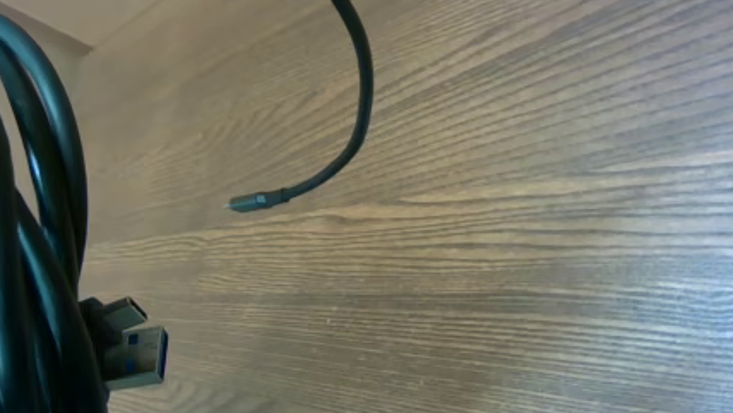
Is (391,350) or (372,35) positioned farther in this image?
(372,35)

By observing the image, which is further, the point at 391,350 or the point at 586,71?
the point at 391,350

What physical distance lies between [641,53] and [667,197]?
8.9 centimetres

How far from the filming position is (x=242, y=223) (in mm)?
547

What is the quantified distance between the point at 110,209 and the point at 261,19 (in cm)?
34.9

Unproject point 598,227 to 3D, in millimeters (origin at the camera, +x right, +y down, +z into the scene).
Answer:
(131, 12, 333)

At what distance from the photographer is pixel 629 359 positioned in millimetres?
304

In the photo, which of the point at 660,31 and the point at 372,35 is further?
the point at 372,35

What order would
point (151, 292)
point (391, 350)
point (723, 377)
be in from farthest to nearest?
point (151, 292) → point (391, 350) → point (723, 377)

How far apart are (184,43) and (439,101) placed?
1.468 feet

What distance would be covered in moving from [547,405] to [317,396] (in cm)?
18.0

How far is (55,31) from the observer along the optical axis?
0.927 m

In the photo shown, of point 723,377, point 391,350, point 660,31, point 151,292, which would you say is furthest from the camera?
point 151,292

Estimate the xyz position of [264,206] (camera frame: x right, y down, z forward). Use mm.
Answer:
(-98, 0, 527)

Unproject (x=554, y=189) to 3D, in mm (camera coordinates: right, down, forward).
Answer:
(113, -10, 356)

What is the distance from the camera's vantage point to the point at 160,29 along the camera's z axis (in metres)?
0.795

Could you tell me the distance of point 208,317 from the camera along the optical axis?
545 mm

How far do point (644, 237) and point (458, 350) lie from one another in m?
0.128

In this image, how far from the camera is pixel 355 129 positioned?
1.575 ft

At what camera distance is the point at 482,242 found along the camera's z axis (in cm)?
37.7

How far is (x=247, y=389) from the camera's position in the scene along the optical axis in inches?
18.92

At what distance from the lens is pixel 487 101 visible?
0.404 metres

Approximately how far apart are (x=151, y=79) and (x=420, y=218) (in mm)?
531
